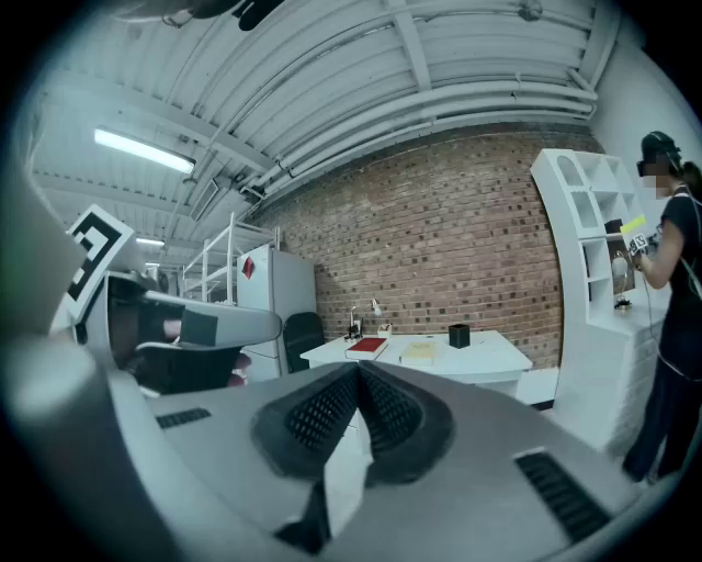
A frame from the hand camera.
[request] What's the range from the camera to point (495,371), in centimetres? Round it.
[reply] Roughly 47 centimetres
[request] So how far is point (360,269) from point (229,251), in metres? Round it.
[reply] Roughly 1.26 metres
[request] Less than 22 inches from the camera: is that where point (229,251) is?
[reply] No
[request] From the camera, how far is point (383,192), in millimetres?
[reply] Roughly 1394 millimetres
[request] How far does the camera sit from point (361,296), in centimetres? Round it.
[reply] Roughly 144 centimetres
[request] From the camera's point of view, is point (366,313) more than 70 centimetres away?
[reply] Yes
